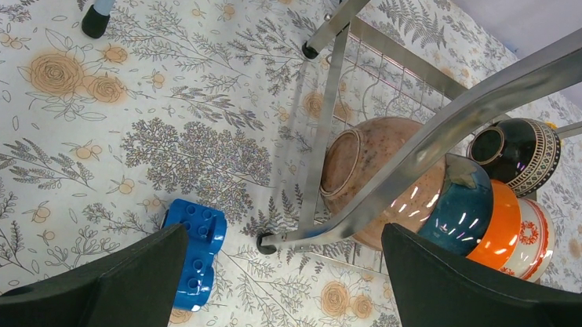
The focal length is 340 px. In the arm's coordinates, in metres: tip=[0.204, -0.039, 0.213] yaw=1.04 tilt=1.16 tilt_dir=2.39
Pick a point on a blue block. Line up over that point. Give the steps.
Blue block: pixel (202, 219)
Where the gripper would land: (198, 245)
Offset right in the picture ≈ 0.004 m
Offset up in the picture ≈ 0.024 m
Picture right, in the arm's axes = (cos(yaw), sin(yaw)) = (cos(1.04), sin(1.04)) = (0.506, 0.862)
Picture up, in the arm's axes = (-sin(yaw), cos(yaw)) = (-0.862, 0.506)
Move = offset right × picture right + offset up × picture up = 0.004 × (0.506, 0.862) + 0.024 × (-0.862, 0.506) = (-0.019, 0.016) m
Target = tip + move = (0.204, -0.039) + (-0.019, 0.016) = (0.185, -0.023) m
Distance to move = √((-0.019)² + 0.016²) = 0.025 m
Already lined up (within 0.02 m)? 0.025 ≥ 0.02, so no
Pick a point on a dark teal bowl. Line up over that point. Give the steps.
Dark teal bowl: pixel (454, 227)
Where the gripper would land: (198, 245)
Offset right in the picture ≈ 0.202 m
Offset up in the picture ≈ 0.017 m
Picture right, in the arm's axes = (cos(yaw), sin(yaw)) = (cos(1.04), sin(1.04)) = (0.506, 0.862)
Picture up, in the arm's axes = (-sin(yaw), cos(yaw)) = (-0.862, 0.506)
Move = offset right × picture right + offset up × picture up = 0.202 × (0.506, 0.862) + 0.017 × (-0.862, 0.506) = (0.088, 0.183) m
Target = tip + move = (0.204, -0.039) + (0.088, 0.183) = (0.292, 0.144) m
Distance to move = √(0.088² + 0.183²) = 0.203 m
Already lined up (within 0.02 m)? 0.203 ≥ 0.02, so no
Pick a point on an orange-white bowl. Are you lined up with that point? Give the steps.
Orange-white bowl: pixel (491, 254)
Where the gripper would land: (198, 245)
Offset right in the picture ≈ 0.269 m
Offset up in the picture ≈ -0.006 m
Picture right, in the arm's axes = (cos(yaw), sin(yaw)) = (cos(1.04), sin(1.04)) = (0.506, 0.862)
Picture up, in the arm's axes = (-sin(yaw), cos(yaw)) = (-0.862, 0.506)
Move = offset right × picture right + offset up × picture up = 0.269 × (0.506, 0.862) + (-0.006) × (-0.862, 0.506) = (0.141, 0.229) m
Target = tip + move = (0.204, -0.039) + (0.141, 0.229) = (0.345, 0.190) m
Distance to move = √(0.141² + 0.229²) = 0.269 m
Lined up (within 0.02 m)? 0.269 ≥ 0.02, so no
